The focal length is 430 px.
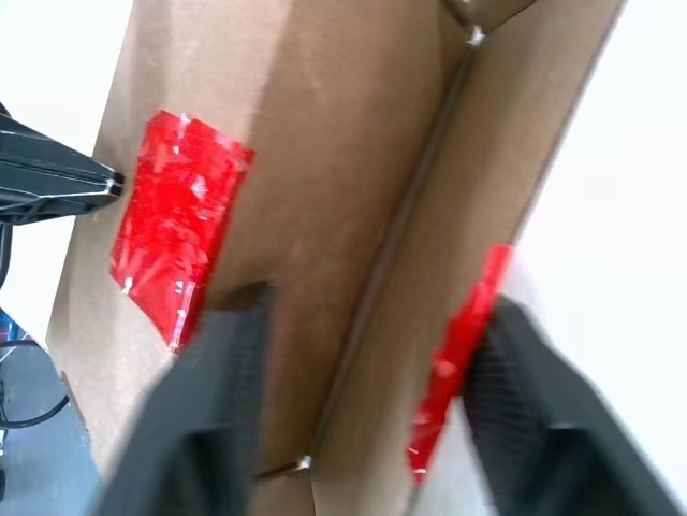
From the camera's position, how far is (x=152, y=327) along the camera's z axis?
9.8 cm

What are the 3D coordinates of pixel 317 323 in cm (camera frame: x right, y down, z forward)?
(-0.5, 1.8, 11.8)

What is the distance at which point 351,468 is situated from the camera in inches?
3.93

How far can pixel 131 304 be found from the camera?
10.9 centimetres

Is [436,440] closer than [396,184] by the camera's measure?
Yes

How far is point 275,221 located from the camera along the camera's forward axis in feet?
0.30

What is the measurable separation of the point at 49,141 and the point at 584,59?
12.8cm

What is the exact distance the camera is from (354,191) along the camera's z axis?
10.8 cm

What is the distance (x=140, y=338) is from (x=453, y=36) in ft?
0.38

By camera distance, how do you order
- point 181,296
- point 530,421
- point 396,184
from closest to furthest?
1. point 530,421
2. point 181,296
3. point 396,184

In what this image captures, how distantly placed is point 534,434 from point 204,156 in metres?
0.08

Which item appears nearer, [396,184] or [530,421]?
[530,421]

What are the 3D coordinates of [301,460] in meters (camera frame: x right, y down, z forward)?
(-0.010, 0.061, 0.127)

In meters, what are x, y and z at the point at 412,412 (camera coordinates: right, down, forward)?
(0.014, 0.028, 0.077)

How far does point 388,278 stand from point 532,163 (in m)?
0.06

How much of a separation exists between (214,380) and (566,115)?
0.223 feet

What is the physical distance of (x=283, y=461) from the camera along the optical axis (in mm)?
123

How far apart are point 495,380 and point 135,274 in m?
0.08

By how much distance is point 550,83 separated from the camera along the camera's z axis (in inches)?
2.81

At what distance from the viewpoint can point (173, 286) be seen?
0.288 feet

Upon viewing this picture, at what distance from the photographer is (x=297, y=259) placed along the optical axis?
10.1 centimetres

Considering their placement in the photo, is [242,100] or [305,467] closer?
[242,100]

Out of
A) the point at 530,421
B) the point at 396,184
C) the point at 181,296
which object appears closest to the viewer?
the point at 530,421
